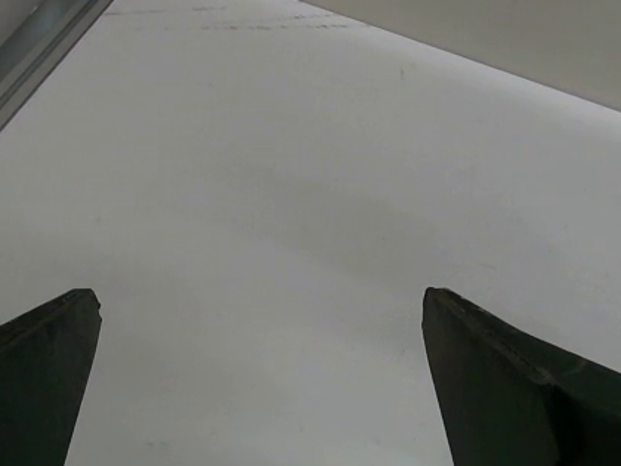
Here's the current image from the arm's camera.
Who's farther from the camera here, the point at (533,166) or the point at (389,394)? the point at (533,166)
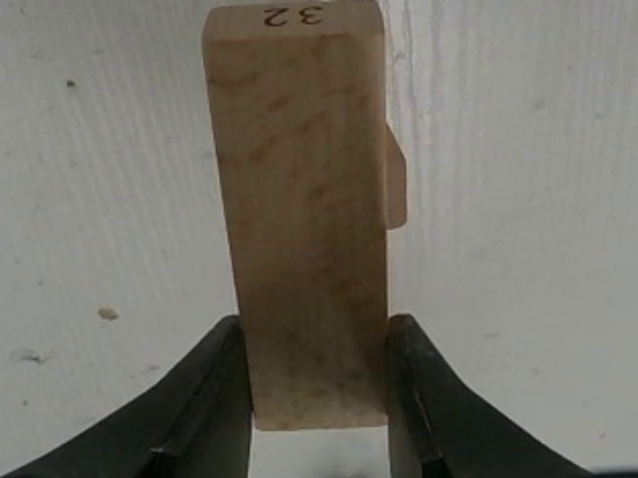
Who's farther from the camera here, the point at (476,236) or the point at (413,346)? the point at (476,236)
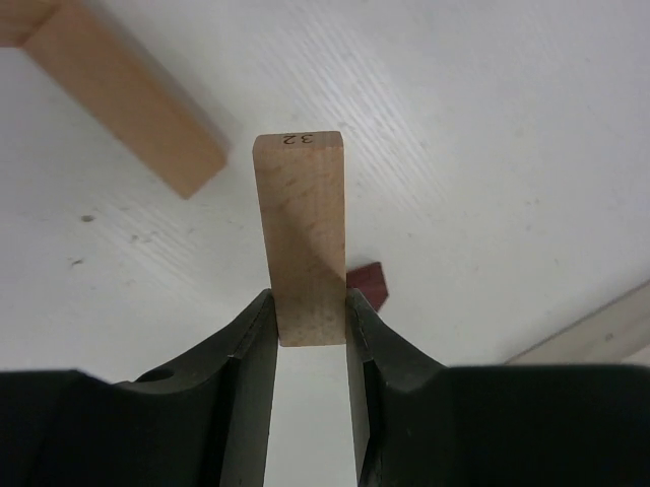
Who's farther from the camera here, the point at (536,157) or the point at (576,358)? the point at (576,358)
